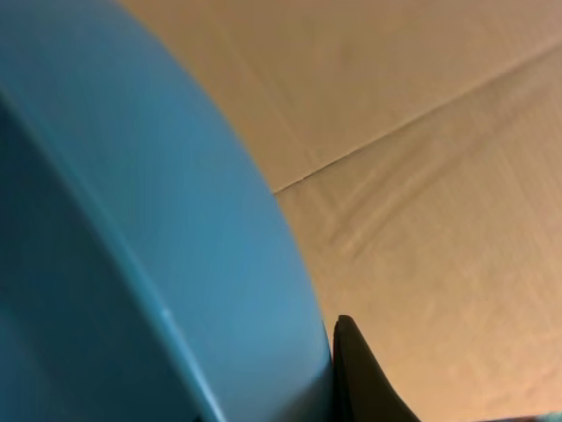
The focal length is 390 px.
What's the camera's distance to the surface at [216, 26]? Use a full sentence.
The z-distance from the camera to the surface at [216, 26] is 15.0 inches.

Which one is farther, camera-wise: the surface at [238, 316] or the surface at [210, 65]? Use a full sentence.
Measured from the camera, the farther of the surface at [238, 316] and the surface at [210, 65] is the surface at [210, 65].

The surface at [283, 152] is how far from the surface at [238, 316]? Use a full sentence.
The real-world distance between the surface at [238, 316] and the surface at [283, 152] is approximately 14.2 inches.

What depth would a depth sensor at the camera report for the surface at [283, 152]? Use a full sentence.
Judging by eye, the surface at [283, 152] is 16.4 inches from the camera.

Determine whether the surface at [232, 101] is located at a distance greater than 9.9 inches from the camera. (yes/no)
Yes

